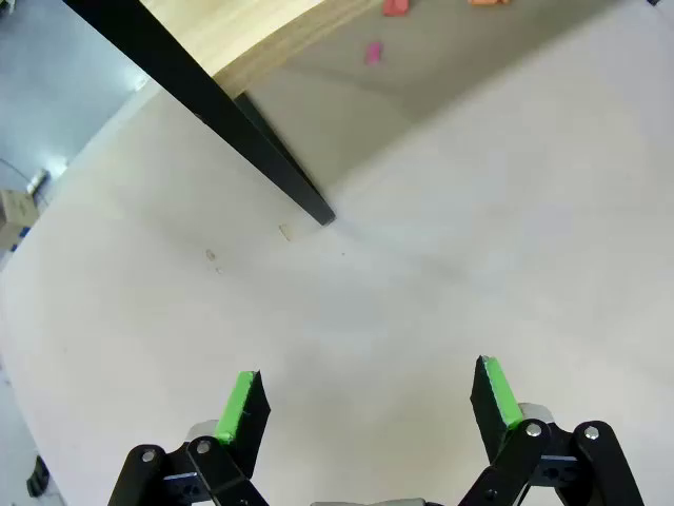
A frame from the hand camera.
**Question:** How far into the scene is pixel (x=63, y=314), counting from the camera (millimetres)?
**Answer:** 288 millimetres

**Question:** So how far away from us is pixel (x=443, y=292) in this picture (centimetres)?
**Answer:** 23.3 centimetres

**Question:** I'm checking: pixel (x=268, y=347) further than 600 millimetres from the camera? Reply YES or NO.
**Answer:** NO

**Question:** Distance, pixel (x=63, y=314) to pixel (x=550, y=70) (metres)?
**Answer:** 0.468 metres

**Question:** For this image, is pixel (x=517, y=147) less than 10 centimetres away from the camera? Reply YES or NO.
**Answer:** NO

